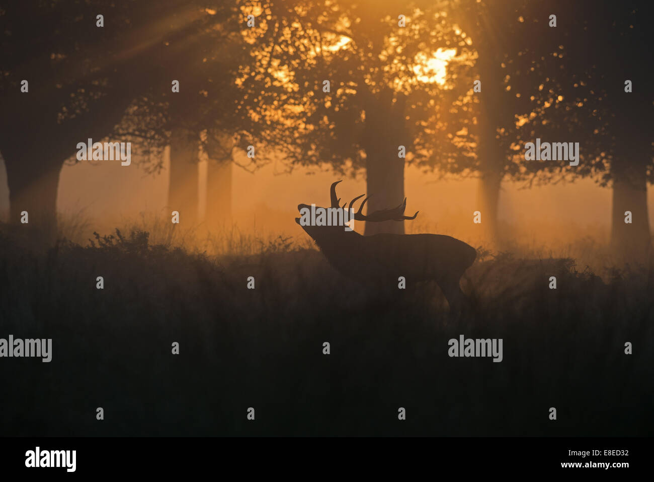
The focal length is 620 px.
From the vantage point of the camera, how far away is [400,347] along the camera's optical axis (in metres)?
6.23

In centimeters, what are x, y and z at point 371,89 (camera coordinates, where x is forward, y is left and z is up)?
(1753, -124, 428)

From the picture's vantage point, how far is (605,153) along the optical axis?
17266mm

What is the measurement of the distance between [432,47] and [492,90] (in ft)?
6.54

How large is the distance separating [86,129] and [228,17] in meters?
5.24

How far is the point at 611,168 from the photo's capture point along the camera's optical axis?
17.5m

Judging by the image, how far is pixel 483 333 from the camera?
251 inches

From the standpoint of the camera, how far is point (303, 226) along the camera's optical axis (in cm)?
975

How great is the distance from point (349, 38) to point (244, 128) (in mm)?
4030

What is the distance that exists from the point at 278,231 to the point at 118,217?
809 centimetres

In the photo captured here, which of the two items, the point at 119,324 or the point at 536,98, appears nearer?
the point at 119,324

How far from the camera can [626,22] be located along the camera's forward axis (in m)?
15.4

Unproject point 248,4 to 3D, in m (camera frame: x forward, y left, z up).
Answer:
(16.94, 2.15, 6.45)

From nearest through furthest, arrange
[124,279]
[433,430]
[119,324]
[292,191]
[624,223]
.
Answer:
[433,430]
[119,324]
[124,279]
[624,223]
[292,191]

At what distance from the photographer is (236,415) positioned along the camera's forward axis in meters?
5.68

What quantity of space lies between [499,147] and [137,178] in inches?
1186

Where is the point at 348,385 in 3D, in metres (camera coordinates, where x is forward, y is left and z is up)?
(5.84, -0.20, -1.36)

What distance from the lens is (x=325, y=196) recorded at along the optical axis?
33.9 metres

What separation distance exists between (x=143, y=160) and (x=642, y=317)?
20038 mm

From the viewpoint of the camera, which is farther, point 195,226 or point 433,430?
point 195,226

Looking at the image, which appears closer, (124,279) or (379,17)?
(124,279)

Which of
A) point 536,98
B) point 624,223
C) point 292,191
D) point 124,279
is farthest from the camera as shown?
point 292,191

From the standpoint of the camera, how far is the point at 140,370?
6.23 m
